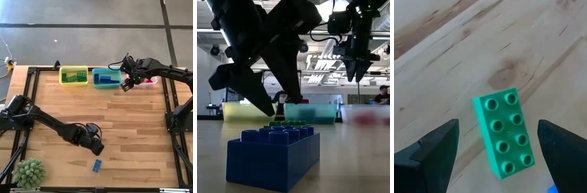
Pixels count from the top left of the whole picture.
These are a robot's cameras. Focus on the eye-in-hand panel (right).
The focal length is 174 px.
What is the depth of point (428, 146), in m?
0.069
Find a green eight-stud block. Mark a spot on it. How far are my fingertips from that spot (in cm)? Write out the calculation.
Where the fingertips would meet: at (501, 128), depth ≈ 11.0 cm
Green eight-stud block: at (505, 133), depth ≈ 12.9 cm
Forward = object depth − fingertip depth = 12.9 − 11.0 = 1.9 cm
Right of the fingertips ≈ 0.5 cm
Down from the fingertips ≈ 0.7 cm
Straight-line distance = √(forward² + right² + down²) = √(1.9² + 0.5² + 0.7²) = 2.1 cm
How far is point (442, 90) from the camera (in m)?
0.136
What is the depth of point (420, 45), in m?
0.133
